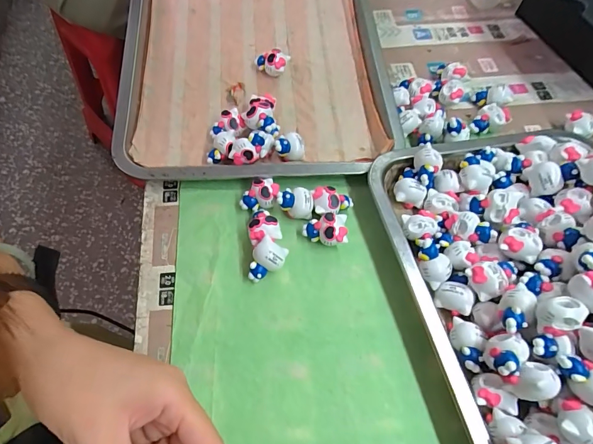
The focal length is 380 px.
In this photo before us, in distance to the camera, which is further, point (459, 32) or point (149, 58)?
point (459, 32)

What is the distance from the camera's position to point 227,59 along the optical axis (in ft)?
1.382

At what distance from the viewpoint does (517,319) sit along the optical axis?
25.6 centimetres

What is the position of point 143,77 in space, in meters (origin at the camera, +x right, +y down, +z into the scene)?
(-0.159, -0.148, 0.383)

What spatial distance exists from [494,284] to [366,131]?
0.184m

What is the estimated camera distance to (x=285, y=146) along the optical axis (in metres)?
0.344

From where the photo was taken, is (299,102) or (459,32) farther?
(459,32)

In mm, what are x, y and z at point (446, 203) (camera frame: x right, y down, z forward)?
(116, -13, 325)

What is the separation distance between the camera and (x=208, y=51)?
1.398 ft

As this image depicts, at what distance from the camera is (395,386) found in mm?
264

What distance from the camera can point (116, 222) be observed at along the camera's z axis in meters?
1.175

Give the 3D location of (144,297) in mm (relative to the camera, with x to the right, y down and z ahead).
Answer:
(-118, 58, 276)

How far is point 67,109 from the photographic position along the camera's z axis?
1.461 metres

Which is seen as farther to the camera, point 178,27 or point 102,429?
point 178,27

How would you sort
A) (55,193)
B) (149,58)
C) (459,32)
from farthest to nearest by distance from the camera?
(55,193) > (459,32) > (149,58)

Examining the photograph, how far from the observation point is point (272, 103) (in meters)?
0.371

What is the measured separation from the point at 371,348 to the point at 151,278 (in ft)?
0.569

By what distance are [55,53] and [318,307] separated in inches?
78.98

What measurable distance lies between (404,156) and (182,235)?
203 mm

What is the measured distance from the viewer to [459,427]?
259 millimetres

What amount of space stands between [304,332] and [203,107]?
0.814 ft

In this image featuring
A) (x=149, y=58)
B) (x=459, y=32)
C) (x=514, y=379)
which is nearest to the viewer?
(x=514, y=379)

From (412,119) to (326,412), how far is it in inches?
10.79
